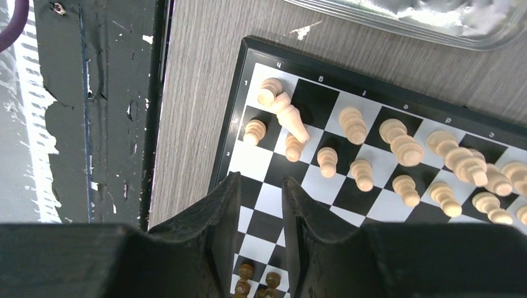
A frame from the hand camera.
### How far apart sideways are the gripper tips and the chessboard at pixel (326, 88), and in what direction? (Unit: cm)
right by 4.7

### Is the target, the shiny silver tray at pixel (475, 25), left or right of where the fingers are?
right

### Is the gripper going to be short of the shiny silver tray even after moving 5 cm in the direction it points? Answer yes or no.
yes

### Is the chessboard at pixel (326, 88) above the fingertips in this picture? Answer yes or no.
yes

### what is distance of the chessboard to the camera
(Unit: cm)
19.3

